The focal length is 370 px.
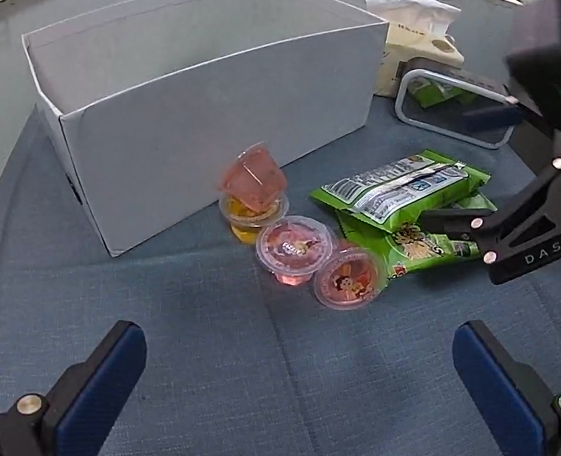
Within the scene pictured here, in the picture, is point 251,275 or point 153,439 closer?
point 153,439

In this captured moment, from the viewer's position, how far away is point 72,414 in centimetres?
6.8

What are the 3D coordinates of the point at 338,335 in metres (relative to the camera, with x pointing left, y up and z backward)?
(-0.036, -0.068, -0.227)

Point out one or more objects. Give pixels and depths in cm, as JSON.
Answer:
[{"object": "white box", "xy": [211, 111], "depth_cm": 23.1}, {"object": "tissue box", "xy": [414, 32], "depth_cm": 38.6}]

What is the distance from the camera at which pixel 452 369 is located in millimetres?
212

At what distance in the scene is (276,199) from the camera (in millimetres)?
252

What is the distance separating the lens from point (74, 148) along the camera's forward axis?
0.587 feet

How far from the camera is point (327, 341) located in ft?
0.74

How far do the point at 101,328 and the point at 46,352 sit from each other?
44 mm

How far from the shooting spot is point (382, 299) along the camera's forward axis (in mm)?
246

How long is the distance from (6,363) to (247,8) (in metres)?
0.45

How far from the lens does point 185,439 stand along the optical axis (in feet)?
0.59

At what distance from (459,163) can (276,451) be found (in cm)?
28.5

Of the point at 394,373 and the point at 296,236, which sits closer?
the point at 394,373

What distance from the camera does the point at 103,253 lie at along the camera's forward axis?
25.5cm

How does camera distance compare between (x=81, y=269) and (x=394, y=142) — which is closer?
(x=81, y=269)

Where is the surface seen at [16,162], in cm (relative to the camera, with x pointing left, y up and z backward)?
(27.7, 6.5, -31.6)

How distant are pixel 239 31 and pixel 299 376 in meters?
0.41
